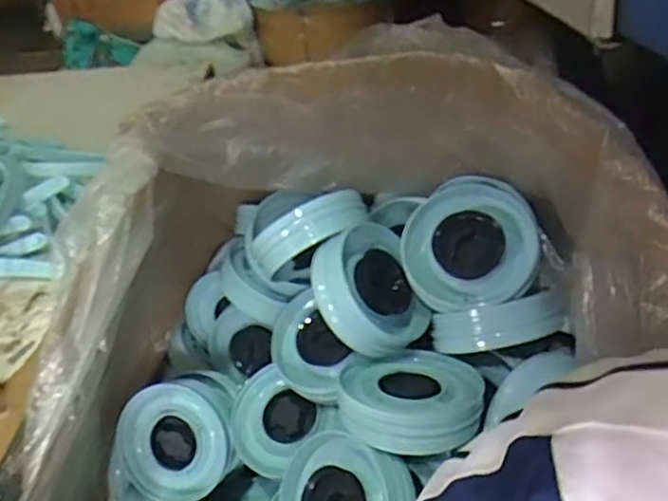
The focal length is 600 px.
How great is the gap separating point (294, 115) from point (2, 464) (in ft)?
1.34

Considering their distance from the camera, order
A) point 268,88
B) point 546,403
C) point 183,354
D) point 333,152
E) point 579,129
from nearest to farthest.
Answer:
point 546,403 → point 579,129 → point 268,88 → point 333,152 → point 183,354

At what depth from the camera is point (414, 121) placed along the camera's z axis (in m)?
0.64

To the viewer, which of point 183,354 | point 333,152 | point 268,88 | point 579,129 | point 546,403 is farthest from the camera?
point 183,354

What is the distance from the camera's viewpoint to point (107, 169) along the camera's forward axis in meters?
0.56

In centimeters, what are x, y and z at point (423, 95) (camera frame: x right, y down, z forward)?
(9.1, -15.8, 60.8)

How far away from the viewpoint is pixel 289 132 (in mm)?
633

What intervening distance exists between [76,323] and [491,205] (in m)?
0.42

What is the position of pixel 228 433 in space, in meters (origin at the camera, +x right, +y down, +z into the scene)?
(-0.119, 0.205, 0.670)

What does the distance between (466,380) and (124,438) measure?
1.289ft

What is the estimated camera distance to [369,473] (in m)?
0.54

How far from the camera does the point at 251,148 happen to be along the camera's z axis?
25.05 inches

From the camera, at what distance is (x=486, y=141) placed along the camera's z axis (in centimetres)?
62.6

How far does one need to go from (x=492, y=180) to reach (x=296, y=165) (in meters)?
0.22

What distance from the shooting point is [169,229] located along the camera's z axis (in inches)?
35.22

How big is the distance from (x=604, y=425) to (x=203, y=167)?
508 millimetres

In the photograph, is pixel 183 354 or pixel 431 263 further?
pixel 183 354

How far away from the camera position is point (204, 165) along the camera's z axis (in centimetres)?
61.6

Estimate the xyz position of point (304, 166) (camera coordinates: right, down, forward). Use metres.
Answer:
(-0.033, -0.094, 0.669)

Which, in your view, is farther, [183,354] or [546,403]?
[183,354]

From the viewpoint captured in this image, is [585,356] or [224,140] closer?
[585,356]

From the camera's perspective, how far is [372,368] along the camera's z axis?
0.61 m

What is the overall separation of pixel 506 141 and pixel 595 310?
0.676ft
